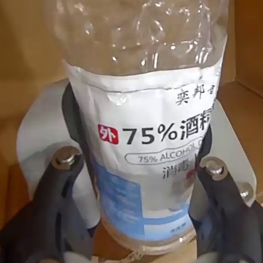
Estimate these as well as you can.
(1) distance camera the surface at (161, 24)
Solution: ~7.0 centimetres
(2) What's the distance to the surface at (48, 41) from the camera position?
Solution: ~23.9 centimetres
(3) What's the depth of the surface at (155, 190) in this frame?
Solution: ~10.7 centimetres
